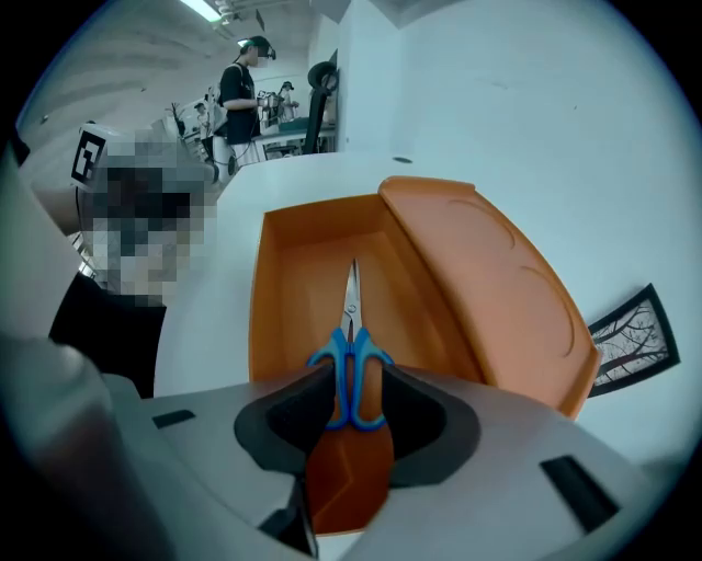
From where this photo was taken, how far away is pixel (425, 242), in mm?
132 mm
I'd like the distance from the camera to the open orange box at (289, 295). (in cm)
16.2 cm
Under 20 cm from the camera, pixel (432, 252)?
yes
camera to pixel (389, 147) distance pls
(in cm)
71.5 cm
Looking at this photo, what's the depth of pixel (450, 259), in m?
0.123 m
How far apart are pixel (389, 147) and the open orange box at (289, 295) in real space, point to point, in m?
0.943 m
